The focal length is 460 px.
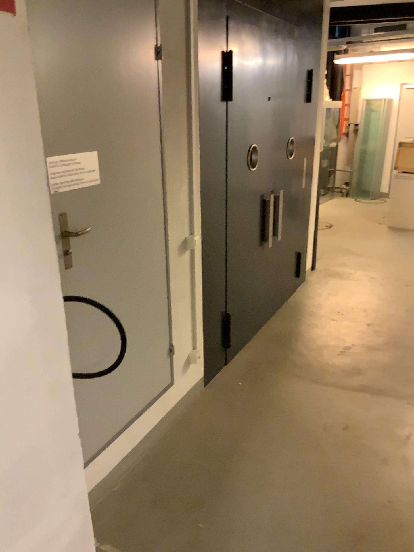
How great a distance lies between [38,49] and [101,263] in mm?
882

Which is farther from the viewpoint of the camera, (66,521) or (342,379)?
(342,379)

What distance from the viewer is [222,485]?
2.43 metres

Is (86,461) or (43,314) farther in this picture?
(86,461)

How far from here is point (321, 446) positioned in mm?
2711

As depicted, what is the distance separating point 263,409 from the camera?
305 centimetres

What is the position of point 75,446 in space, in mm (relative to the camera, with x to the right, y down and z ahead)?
(-378, 510, 1335)

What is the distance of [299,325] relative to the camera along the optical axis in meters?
4.25

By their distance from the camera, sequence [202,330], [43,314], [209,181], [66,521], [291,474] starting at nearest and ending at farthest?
[43,314]
[66,521]
[291,474]
[209,181]
[202,330]

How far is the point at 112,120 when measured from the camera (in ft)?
6.54

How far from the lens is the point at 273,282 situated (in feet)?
14.4

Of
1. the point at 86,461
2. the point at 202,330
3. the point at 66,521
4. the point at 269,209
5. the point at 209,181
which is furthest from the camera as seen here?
the point at 269,209

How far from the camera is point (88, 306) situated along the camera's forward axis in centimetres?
203

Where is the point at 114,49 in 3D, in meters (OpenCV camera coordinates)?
(-0.38, -0.92, 1.93)

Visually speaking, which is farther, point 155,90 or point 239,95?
point 239,95

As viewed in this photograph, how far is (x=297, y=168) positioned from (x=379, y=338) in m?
1.83

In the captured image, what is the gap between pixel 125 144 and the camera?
6.89 ft

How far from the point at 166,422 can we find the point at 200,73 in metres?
2.11

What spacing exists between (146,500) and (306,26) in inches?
158

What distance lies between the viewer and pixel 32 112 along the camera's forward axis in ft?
3.34

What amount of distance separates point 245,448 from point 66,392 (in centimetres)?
172

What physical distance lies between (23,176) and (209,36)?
6.68ft

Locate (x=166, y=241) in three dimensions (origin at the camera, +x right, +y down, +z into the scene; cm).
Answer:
(-22, -16, 257)
